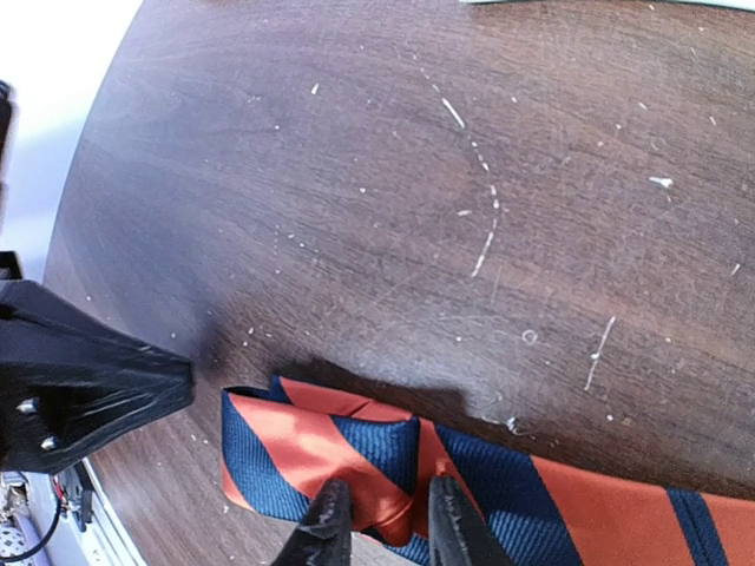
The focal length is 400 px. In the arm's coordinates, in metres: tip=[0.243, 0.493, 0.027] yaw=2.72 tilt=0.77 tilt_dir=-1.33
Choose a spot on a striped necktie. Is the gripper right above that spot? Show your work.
Striped necktie: at (295, 435)
Spot straight below the gripper: (389, 495)
Offset right in the picture ≈ -0.021 m
Offset up in the picture ≈ 0.016 m
Picture right, in the arm's axes = (cos(yaw), sin(yaw)) = (cos(2.72), sin(2.72)) = (-0.912, 0.409)
Picture up, in the arm's axes = (-sin(yaw), cos(yaw)) = (-0.409, -0.912)
Move = offset right × picture right + offset up × picture up = -0.021 × (-0.912, 0.409) + 0.016 × (-0.409, -0.912) = (0.013, -0.023) m
Target = tip + move = (0.243, 0.493) + (0.013, -0.023) = (0.256, 0.470) m
Length of the move = √(0.013² + (-0.023)²) = 0.026 m
Lined up (within 0.02 m)? 0.026 ≥ 0.02, so no
